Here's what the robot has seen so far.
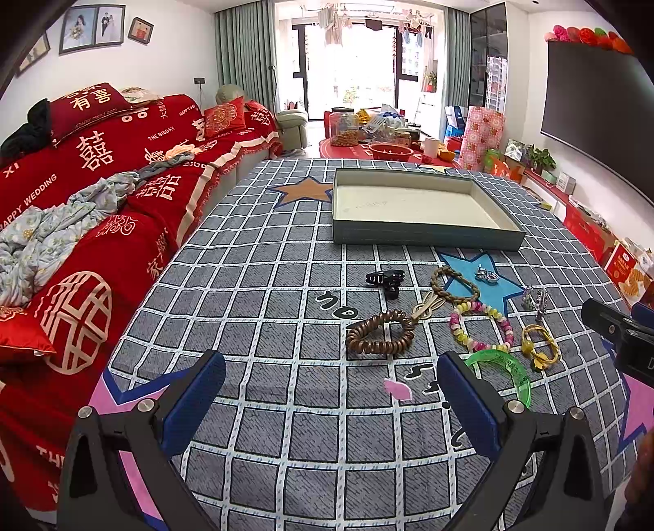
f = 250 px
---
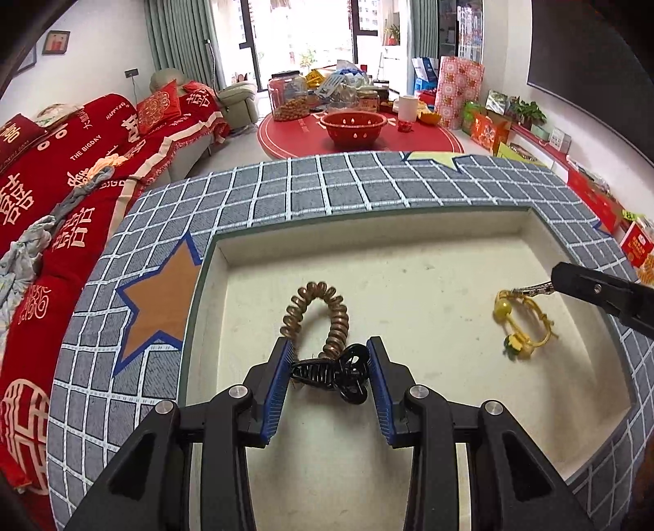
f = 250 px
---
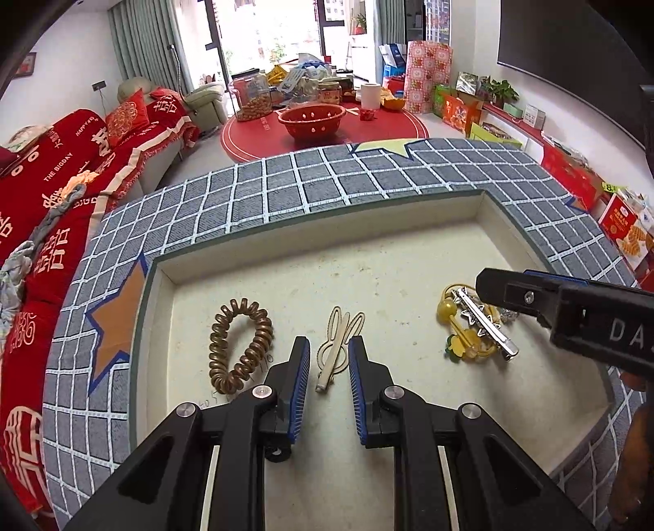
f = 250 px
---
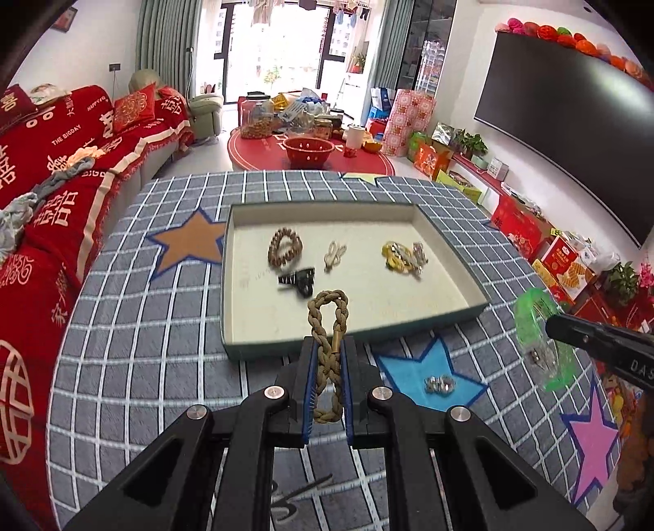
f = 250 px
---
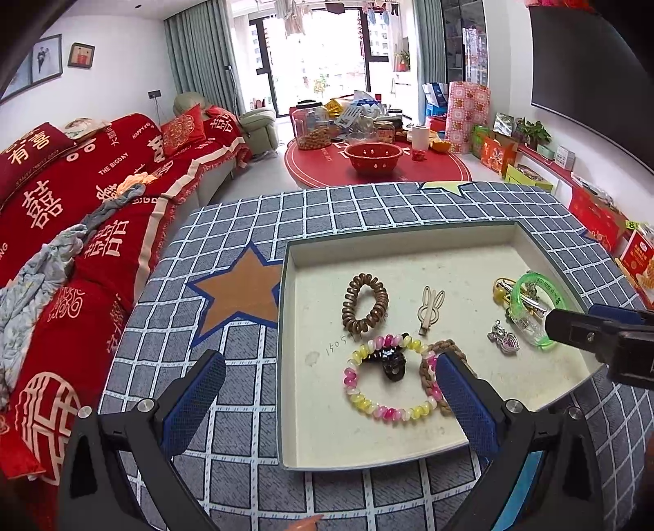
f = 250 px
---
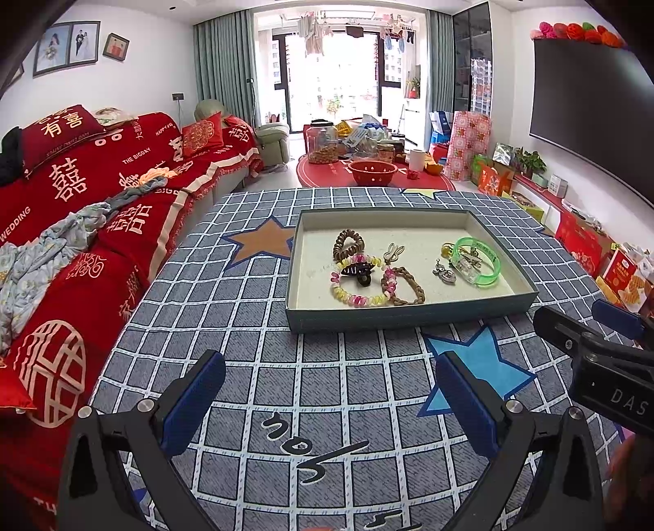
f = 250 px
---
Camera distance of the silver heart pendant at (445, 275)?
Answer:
29.4 cm
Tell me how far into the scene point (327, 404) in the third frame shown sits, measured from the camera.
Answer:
12.8 cm
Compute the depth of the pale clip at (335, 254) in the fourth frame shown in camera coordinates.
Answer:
31.4 cm
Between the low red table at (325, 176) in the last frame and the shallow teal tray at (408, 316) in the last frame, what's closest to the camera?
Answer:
the shallow teal tray
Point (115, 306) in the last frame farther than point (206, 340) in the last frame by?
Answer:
34.7 cm
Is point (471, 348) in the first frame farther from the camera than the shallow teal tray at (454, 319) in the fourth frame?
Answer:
no
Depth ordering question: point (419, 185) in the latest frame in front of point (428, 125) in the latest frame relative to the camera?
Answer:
yes
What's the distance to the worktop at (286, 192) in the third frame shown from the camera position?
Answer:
25.6 cm
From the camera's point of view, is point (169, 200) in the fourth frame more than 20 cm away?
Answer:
yes
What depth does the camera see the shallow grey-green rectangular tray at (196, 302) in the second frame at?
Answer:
14.1 cm
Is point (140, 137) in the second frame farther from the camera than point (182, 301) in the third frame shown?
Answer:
yes
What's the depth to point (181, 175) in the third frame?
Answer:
150.1 cm
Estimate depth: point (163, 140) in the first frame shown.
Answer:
131.7 cm
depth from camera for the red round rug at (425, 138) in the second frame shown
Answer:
66.0 cm
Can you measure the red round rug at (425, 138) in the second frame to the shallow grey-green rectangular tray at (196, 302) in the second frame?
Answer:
78.9 cm
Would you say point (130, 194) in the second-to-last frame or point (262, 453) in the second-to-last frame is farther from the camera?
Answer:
point (130, 194) in the second-to-last frame
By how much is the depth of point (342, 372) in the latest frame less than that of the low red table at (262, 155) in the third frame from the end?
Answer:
64.2 cm
